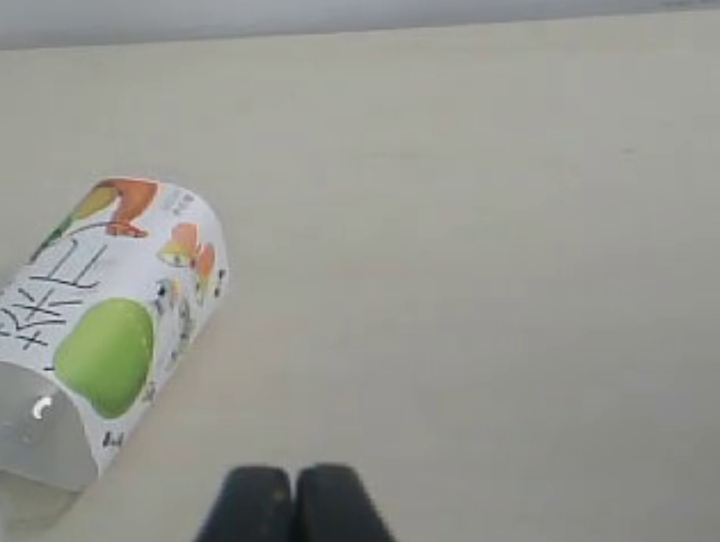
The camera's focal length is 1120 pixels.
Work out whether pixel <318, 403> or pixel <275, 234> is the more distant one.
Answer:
pixel <275, 234>
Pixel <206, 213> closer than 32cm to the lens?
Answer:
no
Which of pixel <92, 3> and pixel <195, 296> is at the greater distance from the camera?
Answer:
pixel <92, 3>
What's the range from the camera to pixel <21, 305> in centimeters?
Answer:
39.1cm
